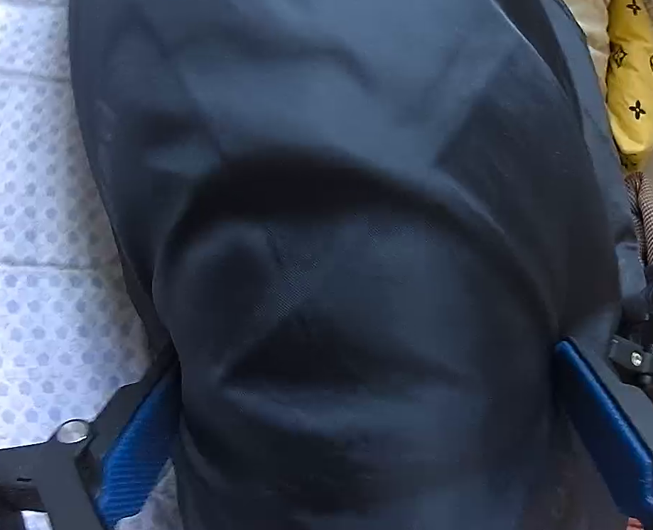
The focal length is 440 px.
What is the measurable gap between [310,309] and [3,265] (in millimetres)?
92

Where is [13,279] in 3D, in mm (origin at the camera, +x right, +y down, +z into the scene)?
(-89, 7, 101)

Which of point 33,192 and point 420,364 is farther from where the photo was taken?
point 33,192

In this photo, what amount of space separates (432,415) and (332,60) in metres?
0.072

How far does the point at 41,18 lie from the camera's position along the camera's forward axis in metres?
0.116

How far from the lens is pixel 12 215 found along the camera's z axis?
10.4 cm

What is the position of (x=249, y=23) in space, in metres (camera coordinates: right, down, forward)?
(-0.017, -0.048, 0.077)

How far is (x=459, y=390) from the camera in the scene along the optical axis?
0.273ft

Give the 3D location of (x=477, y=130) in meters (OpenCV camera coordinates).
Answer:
(0.032, -0.029, 0.086)

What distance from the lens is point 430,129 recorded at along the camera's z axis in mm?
82

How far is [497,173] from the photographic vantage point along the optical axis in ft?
0.290

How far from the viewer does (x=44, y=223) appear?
111 millimetres

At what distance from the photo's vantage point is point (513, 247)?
9.0 cm

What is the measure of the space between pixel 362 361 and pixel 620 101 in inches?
27.26

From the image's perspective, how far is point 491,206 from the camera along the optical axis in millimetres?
87

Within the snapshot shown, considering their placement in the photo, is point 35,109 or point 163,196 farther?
point 35,109

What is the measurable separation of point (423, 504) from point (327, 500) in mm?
19

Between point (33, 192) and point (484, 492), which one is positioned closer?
point (484, 492)

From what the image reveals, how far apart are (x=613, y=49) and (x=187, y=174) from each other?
2.444 ft

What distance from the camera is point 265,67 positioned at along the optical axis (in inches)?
3.04
